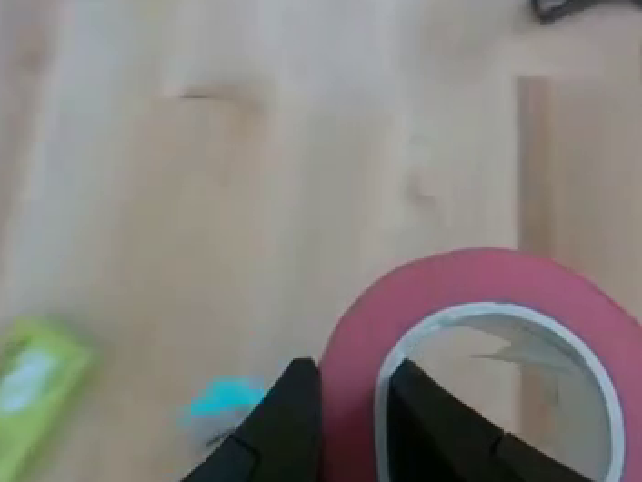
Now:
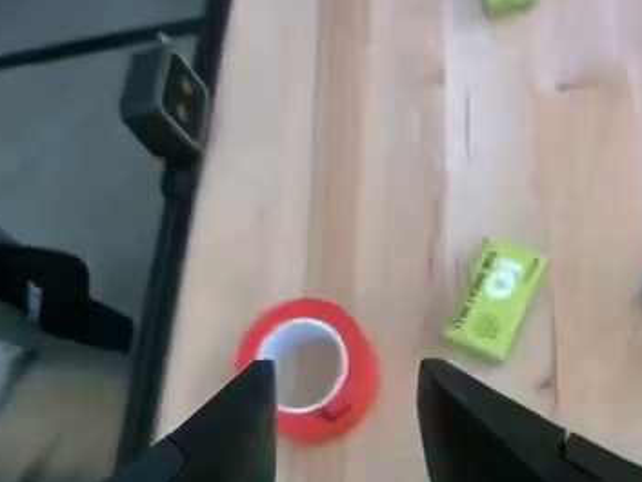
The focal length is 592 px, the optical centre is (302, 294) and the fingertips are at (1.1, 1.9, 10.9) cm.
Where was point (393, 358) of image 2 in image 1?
out of view
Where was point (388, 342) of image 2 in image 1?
out of view
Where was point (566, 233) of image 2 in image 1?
[145, 309]
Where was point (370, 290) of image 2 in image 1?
out of view
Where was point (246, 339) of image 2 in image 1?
out of view
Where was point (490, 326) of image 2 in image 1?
out of view
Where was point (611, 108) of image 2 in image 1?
[244, 131]
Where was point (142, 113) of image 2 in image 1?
out of view
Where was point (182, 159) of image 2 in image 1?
out of view
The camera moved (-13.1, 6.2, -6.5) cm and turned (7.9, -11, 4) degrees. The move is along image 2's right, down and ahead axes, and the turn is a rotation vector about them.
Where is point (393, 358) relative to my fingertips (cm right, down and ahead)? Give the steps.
In image 1: out of view, so can't triangulate
Depth by eye ~ 26.2 cm
Right of the camera = (x - centre x) * depth / focal length = (393 - 302) * 26.2 / 592 = 4.0 cm
Down from the camera = (y - centre y) * depth / focal length = (358 - 294) * 26.2 / 592 = 2.8 cm
Offset = (right, down, depth) - fingertips = (4.0, 2.8, 26.2) - (1.1, 1.9, 10.9) = (2.9, 0.9, 15.3) cm
Is that point where the fingertips would close? no
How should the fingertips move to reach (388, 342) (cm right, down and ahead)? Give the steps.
In image 1: out of view, so can't triangulate
Depth by eye ~ 26.6 cm
Right of the camera = (x - centre x) * depth / focal length = (388 - 302) * 26.6 / 592 = 3.9 cm
Down from the camera = (y - centre y) * depth / focal length = (342 - 294) * 26.6 / 592 = 2.2 cm
Offset = (right, down, depth) - fingertips = (3.9, 2.2, 26.6) - (1.1, 1.9, 10.9) = (2.8, 0.3, 15.7) cm
Is that point where the fingertips would close? no
